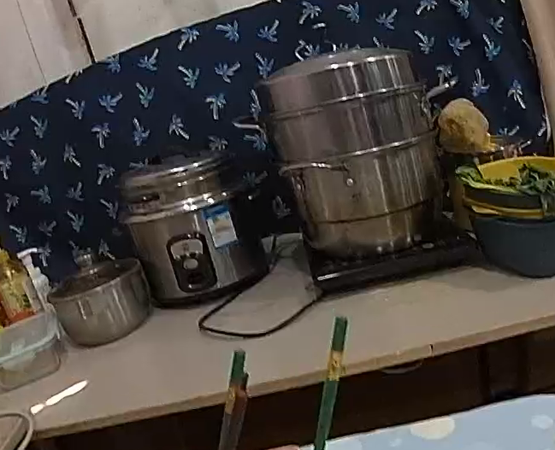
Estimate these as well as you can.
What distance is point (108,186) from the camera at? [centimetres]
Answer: 121 centimetres
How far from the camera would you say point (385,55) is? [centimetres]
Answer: 79 centimetres
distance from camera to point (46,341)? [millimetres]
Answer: 822 millimetres
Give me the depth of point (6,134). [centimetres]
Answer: 116 centimetres
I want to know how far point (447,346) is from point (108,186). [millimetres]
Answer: 871 millimetres
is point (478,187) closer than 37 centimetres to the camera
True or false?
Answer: False
